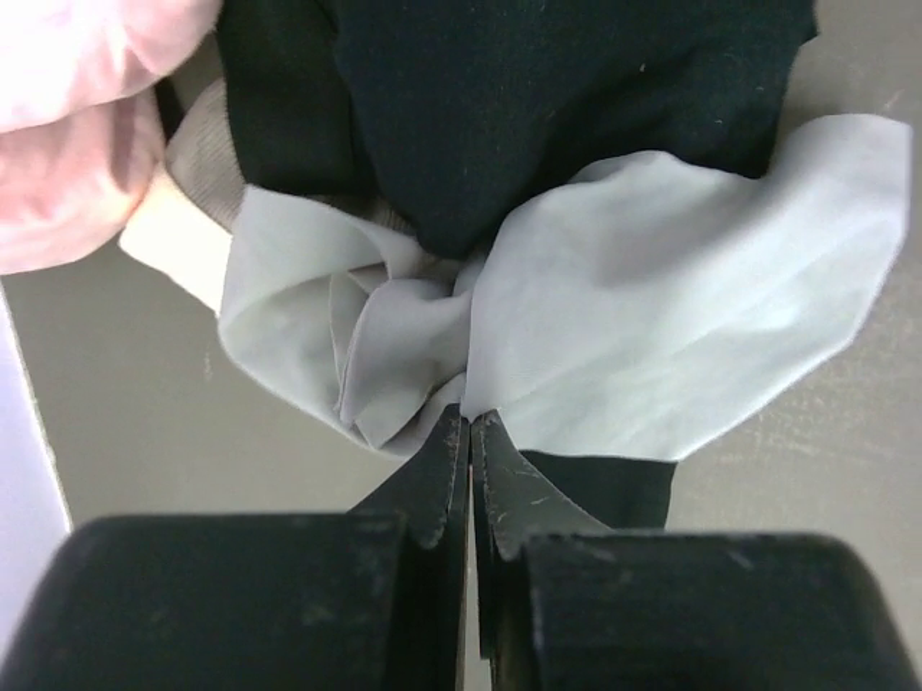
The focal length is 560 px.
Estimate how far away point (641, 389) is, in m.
0.193
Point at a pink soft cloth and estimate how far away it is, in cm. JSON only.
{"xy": [65, 144], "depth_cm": 16.2}
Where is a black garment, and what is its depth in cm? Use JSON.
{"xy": [549, 100], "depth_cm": 11.8}
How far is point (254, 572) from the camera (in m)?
0.032
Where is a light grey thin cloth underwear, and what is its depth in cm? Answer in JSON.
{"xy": [647, 318], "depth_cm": 14.4}
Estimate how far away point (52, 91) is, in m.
0.142
